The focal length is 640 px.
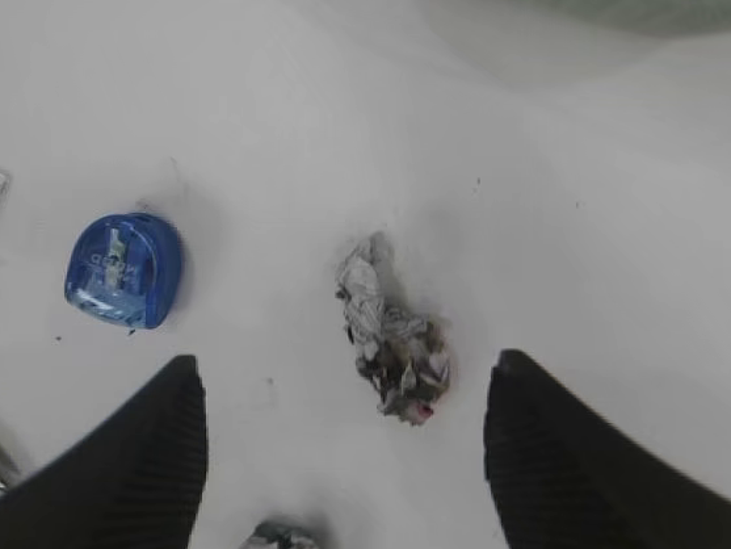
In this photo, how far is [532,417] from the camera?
97 mm

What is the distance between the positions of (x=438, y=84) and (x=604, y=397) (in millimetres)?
125

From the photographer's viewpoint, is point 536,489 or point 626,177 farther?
point 626,177

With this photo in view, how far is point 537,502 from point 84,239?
7.33 inches

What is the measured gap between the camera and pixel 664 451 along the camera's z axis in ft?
0.77

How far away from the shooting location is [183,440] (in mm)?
105

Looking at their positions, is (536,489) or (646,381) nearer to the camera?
(536,489)

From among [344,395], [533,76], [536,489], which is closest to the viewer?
[536,489]

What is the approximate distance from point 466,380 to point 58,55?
19.6 centimetres

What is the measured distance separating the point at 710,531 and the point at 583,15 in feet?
0.61

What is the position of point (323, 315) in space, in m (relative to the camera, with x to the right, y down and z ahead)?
(-0.016, 0.015, 0.240)

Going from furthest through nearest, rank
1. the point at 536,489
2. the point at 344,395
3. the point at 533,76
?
1. the point at 344,395
2. the point at 533,76
3. the point at 536,489

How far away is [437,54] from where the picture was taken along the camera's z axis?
0.740 feet

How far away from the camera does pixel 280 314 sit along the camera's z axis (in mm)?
242

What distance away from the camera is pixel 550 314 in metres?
0.23

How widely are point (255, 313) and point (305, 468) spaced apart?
6.1cm

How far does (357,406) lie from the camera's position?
0.24 m

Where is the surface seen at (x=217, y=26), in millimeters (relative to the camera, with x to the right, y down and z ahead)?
(-55, -91, 233)

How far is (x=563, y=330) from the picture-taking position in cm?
23.2

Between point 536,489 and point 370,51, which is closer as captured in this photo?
point 536,489

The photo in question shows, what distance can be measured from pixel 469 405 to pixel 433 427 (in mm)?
15

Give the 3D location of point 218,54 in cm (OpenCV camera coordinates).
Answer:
(-5.5, -8.2, 23.4)

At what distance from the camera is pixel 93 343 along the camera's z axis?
0.25m
